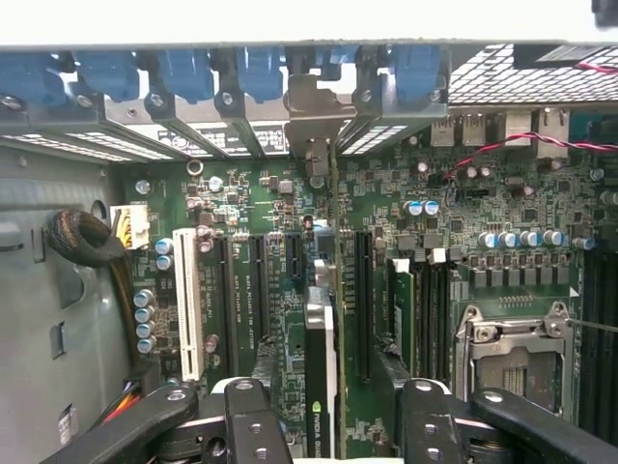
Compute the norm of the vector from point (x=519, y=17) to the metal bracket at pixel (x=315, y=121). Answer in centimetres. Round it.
6 cm
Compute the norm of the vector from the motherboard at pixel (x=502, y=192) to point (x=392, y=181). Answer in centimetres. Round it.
7 cm
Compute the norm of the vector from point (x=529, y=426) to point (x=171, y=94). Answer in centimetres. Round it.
12 cm
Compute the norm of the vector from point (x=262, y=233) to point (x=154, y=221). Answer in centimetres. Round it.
6 cm
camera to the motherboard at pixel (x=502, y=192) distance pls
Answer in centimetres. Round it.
23 cm
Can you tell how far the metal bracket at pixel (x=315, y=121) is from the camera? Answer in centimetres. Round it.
12 cm
